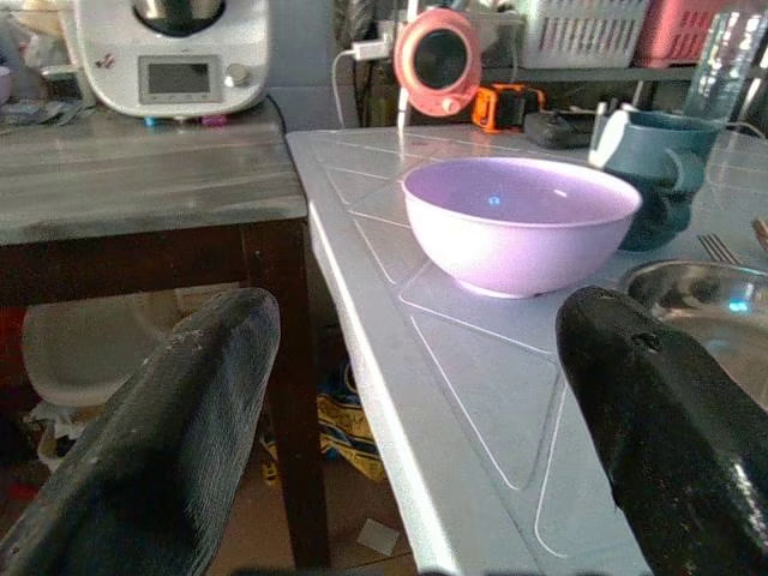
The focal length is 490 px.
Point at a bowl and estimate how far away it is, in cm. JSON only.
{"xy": [516, 227], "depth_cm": 23.8}
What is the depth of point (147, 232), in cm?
43.9
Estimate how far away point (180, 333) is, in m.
0.074
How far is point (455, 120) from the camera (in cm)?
78.9
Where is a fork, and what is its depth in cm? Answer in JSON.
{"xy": [713, 245], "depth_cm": 37.8}
